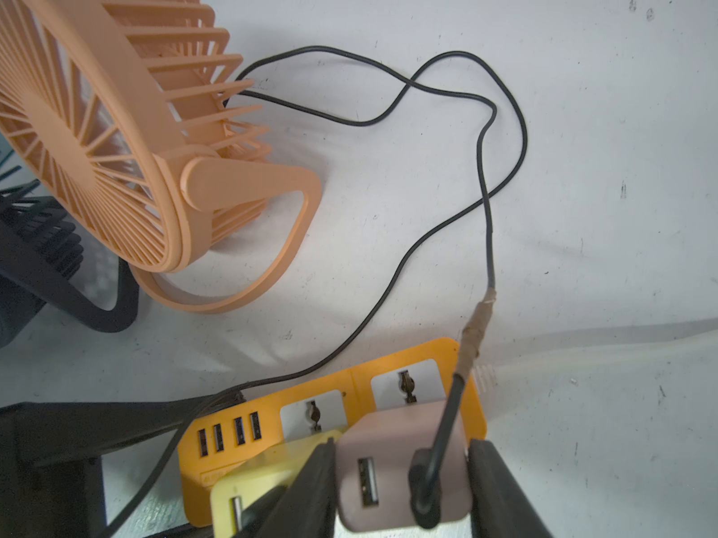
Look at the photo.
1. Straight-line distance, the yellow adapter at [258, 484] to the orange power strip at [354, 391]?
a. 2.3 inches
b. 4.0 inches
a.
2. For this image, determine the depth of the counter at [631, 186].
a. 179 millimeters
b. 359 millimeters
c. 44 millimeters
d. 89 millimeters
a.
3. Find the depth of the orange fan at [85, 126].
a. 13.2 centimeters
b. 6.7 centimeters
a.
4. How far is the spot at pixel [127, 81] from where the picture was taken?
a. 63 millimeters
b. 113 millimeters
b.
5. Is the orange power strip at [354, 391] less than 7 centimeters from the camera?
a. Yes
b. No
b.
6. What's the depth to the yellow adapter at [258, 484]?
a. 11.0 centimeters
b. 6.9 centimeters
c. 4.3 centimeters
a.
